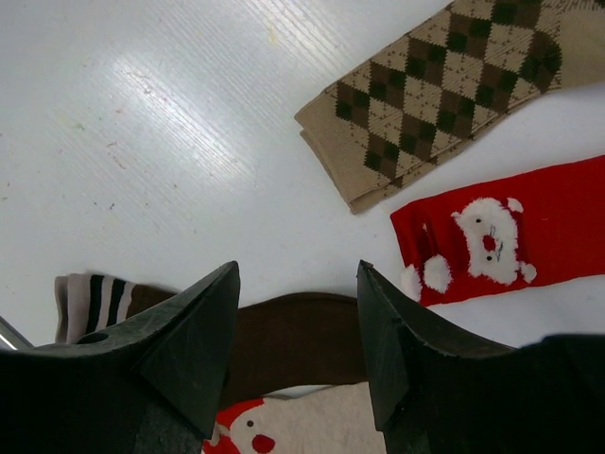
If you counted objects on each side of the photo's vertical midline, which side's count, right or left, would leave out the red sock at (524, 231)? Left
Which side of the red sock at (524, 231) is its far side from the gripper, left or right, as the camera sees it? Right
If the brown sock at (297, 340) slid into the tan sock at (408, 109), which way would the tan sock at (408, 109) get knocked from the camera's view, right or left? Right
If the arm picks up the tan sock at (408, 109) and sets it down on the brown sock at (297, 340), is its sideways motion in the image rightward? No
